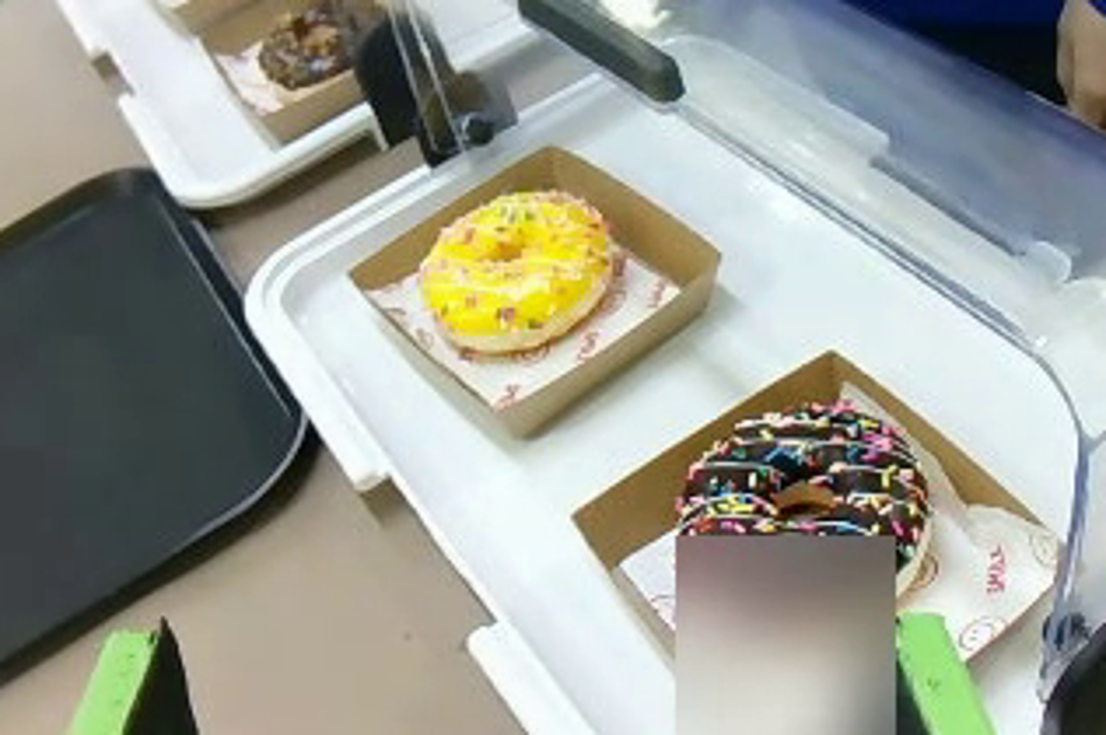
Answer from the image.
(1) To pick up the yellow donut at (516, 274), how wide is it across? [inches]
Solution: From the image, the width of the yellow donut at (516, 274) is estimated at 4 inches.
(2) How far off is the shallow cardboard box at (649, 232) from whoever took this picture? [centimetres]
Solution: The camera is separated from the shallow cardboard box at (649, 232) by 60 centimetres.
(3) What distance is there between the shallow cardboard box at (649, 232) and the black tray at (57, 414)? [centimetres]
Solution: The estimated distance from the black tray at (57, 414) to the shallow cardboard box at (649, 232) is 34 centimetres.
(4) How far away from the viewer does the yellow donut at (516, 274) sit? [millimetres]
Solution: From the viewpoint of this photo, the yellow donut at (516, 274) is 581 millimetres away.
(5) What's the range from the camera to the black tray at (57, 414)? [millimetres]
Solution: The distance from the camera to the black tray at (57, 414) is 640 millimetres.
